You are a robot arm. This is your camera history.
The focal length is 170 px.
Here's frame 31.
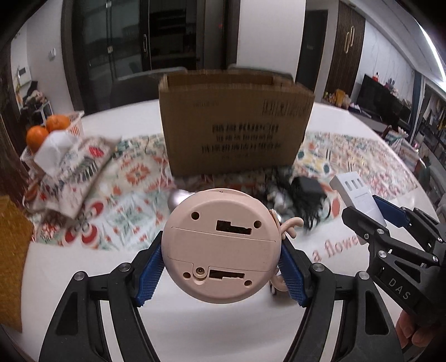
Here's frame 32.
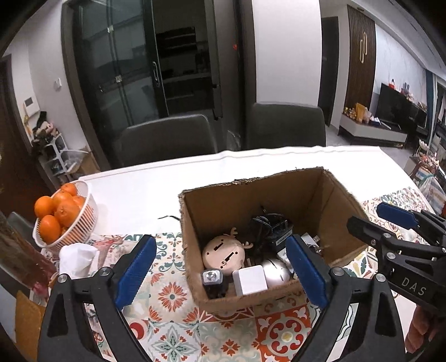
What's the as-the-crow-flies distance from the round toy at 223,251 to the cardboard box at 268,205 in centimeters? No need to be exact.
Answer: 10 centimeters
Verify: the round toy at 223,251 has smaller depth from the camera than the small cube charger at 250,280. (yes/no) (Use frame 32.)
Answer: no
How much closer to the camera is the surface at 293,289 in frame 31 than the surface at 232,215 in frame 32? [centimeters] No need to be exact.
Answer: 20 centimeters
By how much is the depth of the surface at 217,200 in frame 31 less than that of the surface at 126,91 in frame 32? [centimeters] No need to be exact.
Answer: 101 centimeters
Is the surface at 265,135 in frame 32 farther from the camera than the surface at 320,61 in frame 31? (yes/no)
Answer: no
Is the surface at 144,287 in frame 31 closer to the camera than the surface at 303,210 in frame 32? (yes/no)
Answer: yes
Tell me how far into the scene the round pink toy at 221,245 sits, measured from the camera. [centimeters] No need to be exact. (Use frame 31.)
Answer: 8 centimeters
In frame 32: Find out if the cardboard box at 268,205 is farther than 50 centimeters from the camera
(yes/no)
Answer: no
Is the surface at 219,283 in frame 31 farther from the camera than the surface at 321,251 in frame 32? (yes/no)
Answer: no
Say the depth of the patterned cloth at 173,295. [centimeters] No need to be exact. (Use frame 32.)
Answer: 25 centimeters
